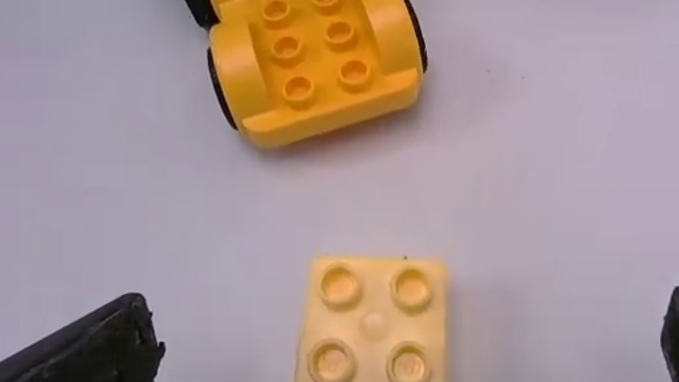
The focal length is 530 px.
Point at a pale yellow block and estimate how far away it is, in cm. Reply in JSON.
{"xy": [372, 362], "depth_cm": 10.8}
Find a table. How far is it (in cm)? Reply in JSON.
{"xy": [576, 124], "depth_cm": 16.6}
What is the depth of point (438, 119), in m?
0.168
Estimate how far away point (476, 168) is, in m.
0.158
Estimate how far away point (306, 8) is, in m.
0.164
